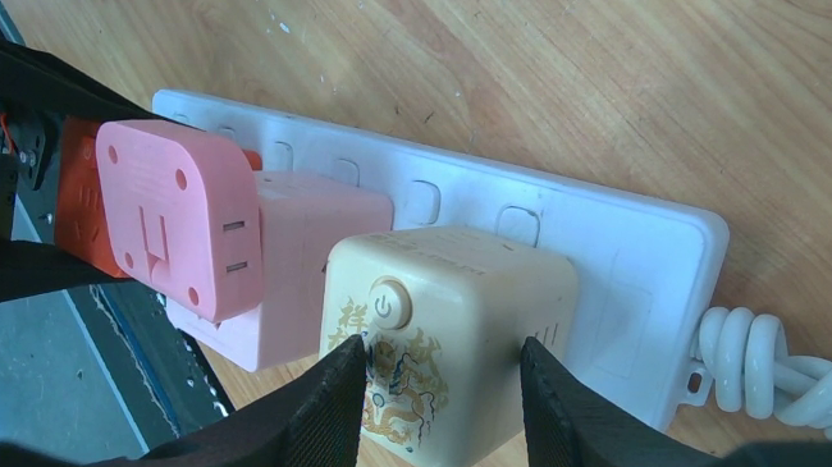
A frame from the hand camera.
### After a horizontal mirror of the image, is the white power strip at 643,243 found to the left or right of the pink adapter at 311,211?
left

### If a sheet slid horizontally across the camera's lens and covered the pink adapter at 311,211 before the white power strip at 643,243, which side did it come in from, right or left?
left

